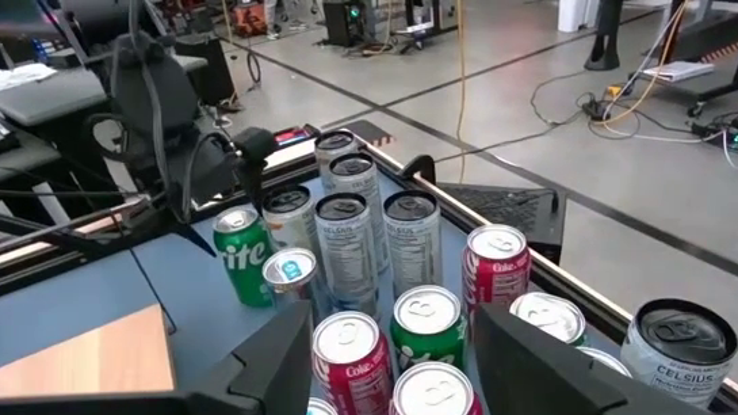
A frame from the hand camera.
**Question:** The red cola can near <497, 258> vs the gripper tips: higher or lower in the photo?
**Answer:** higher

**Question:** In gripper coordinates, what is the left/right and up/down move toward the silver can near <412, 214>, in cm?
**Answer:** right: 3.2 cm and down: 6.4 cm

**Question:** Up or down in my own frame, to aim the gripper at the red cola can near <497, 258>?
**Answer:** down

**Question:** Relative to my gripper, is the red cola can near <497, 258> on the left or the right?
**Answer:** right

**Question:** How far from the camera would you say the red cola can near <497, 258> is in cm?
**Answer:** approximately 40.1 cm

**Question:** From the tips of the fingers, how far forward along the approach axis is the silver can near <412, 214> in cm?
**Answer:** approximately 31.0 cm

